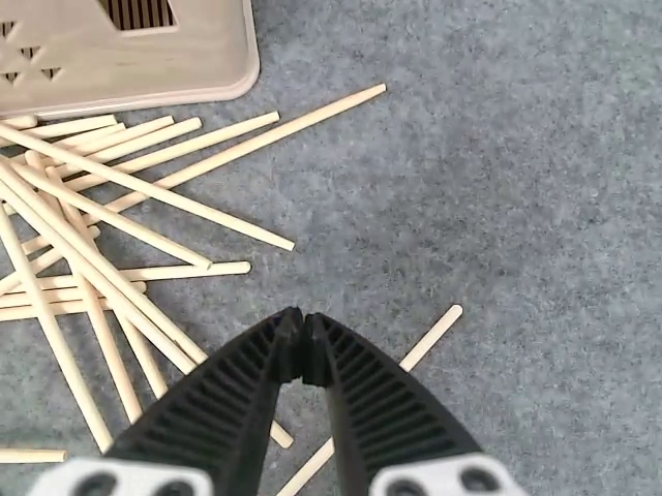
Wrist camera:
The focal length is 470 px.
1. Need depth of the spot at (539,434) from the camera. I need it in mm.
221 mm
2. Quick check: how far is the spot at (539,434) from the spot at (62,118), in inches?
10.7 in
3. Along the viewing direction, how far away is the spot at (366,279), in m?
0.224 m
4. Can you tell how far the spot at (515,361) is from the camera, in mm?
225 mm
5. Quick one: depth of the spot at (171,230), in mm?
220 mm
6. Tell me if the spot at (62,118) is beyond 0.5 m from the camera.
nope
